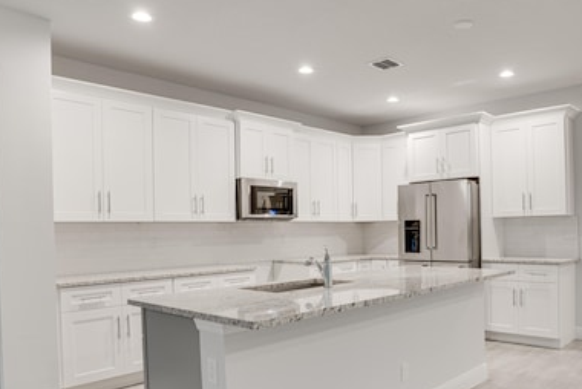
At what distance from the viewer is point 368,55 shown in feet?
14.6

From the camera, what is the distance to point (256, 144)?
18.3 feet

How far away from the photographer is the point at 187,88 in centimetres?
553

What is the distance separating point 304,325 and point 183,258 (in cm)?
304

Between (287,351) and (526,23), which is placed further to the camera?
(526,23)

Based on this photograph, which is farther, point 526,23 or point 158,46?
point 158,46

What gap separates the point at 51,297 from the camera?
373 centimetres

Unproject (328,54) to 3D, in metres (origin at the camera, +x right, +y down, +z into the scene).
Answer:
(0.34, -1.18, 4.43)

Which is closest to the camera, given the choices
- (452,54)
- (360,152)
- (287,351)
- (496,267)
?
(287,351)

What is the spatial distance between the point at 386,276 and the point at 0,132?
2.74 metres

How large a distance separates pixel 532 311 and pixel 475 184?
1.53 metres

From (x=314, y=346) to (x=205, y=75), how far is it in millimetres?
3345

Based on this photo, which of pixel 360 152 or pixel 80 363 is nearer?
pixel 80 363

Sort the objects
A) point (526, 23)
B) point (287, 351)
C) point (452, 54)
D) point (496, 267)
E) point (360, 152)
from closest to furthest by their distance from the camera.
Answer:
point (287, 351) → point (526, 23) → point (452, 54) → point (496, 267) → point (360, 152)

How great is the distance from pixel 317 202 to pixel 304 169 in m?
0.46

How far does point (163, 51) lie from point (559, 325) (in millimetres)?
4429

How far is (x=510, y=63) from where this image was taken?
178 inches

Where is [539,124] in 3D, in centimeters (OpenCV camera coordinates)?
(264, -74, 516)

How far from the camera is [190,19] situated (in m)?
3.80

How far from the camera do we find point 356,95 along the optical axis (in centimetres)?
576

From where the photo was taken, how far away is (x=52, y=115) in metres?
4.22

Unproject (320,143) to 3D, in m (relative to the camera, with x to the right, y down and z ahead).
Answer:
(0.39, -0.62, 6.39)

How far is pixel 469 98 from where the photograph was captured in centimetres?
582
